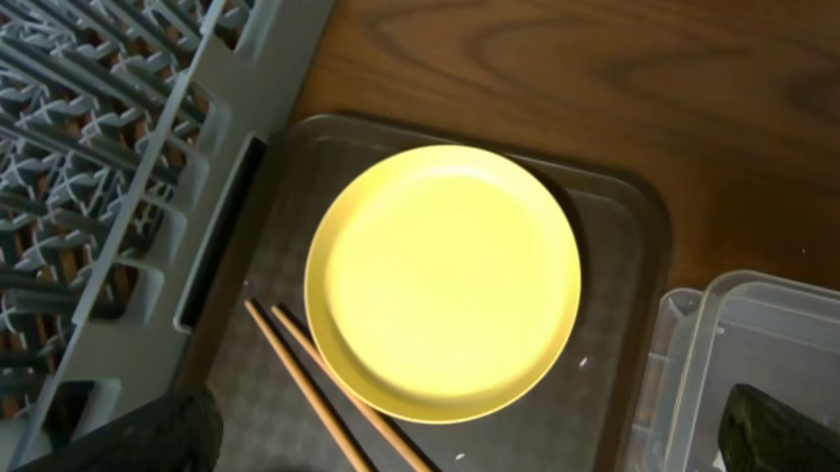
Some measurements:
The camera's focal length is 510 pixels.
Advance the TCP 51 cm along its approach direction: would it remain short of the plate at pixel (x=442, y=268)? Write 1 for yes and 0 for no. 0
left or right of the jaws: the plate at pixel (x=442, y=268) Left
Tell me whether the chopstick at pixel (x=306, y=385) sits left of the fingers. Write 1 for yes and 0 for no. 1
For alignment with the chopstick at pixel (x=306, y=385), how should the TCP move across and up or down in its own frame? Left by 10.9 cm, down by 16.3 cm
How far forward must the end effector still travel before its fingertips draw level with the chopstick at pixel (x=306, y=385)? ~20.2 cm
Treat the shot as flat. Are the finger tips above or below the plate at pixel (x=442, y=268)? Below
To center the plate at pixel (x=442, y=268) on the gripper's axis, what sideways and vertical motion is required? Left by 1.6 cm, down by 9.2 cm
